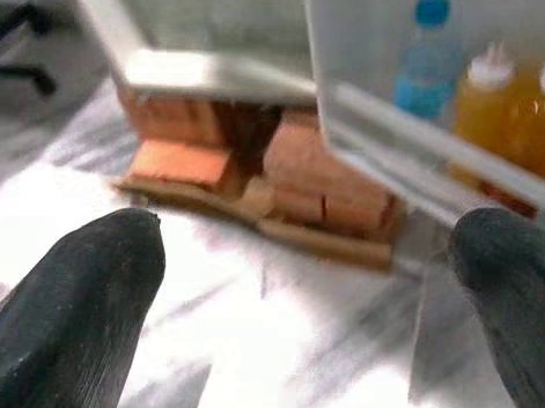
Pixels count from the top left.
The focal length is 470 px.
Question: Depth of the spot at pixel (x=455, y=139) from the viewer, in inches?
Answer: 18.1 inches

Question: Say how far the spot at pixel (x=317, y=227) is from the spot at pixel (x=488, y=83). (Unit: inches)
Answer: 19.2 inches

Question: What's the straight distance from the spot at pixel (x=455, y=139) over to the spot at pixel (x=493, y=269), in inches?
Answer: 16.1 inches

Question: distance from camera to the spot at pixel (x=488, y=83), in inches?
Answer: 16.5 inches

Question: Of the spot at pixel (x=376, y=279) and the spot at pixel (x=493, y=269), which one is farther from the camera?
Answer: The spot at pixel (x=376, y=279)

Question: Please estimate how far the spot at pixel (x=80, y=163) lies from the spot at pixel (x=255, y=269). (Unit: inches)
Answer: 20.8 inches

